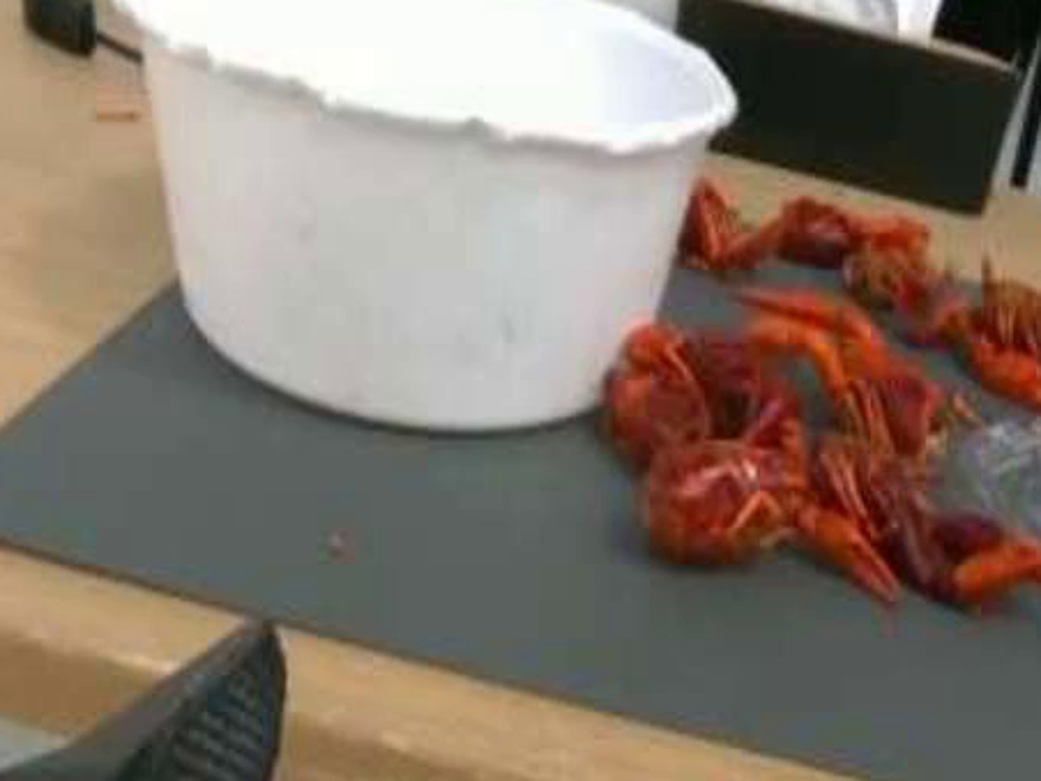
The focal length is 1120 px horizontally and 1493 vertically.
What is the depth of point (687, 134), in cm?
38.3
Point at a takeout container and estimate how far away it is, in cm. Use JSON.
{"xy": [431, 160], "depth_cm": 34.1}
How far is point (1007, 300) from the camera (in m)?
0.537
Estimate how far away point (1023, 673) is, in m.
0.351
